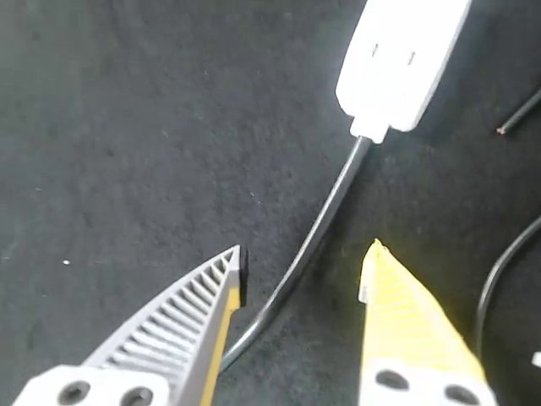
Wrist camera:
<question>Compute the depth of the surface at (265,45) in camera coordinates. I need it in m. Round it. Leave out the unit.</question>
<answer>0.16</answer>
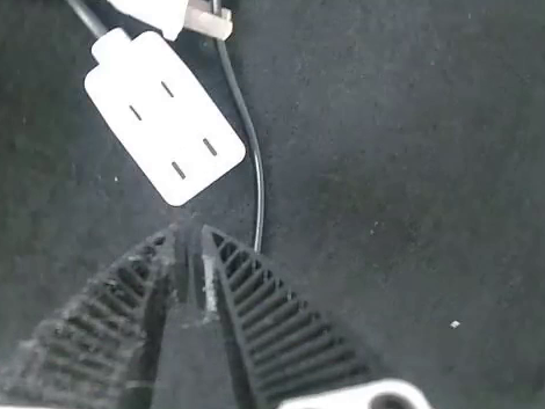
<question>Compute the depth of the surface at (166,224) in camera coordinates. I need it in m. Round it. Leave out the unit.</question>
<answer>0.18</answer>
